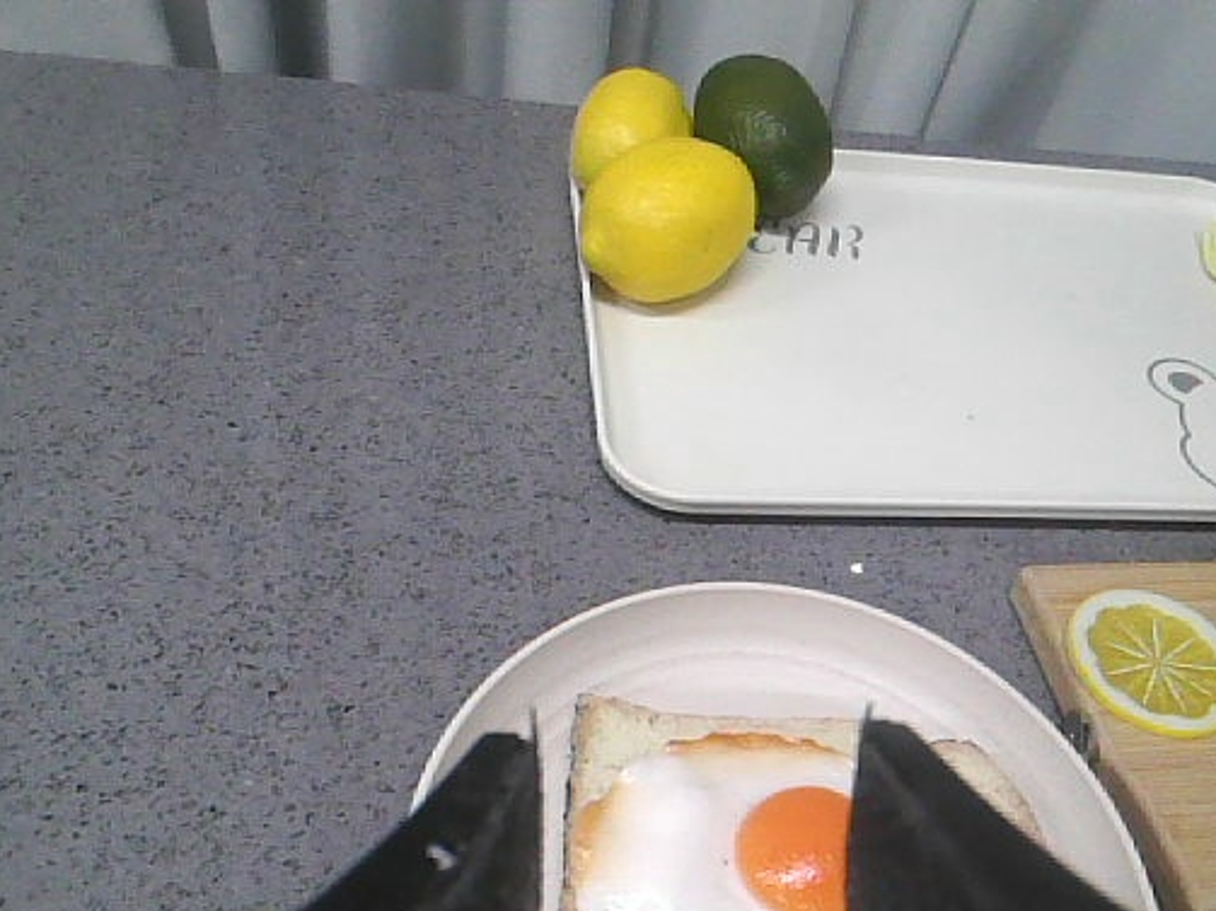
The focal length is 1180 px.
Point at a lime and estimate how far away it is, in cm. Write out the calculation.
Location: (755, 107)
Edge pixels: (717, 63), (816, 191)
Span in pixels = sqrt((816 - 717)^2 + (191 - 63)^2) = 162 px
Actual span: about 7.5 cm
Distance from the camera = focal length * actual span / span in pixels = 1180 * 7.5 / 162 = 54.6 cm
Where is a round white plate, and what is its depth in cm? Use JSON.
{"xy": [750, 651], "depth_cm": 37.5}
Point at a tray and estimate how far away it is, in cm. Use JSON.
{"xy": [970, 337], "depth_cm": 53.3}
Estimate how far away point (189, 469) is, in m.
0.409
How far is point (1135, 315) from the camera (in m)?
0.567
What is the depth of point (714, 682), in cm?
37.1
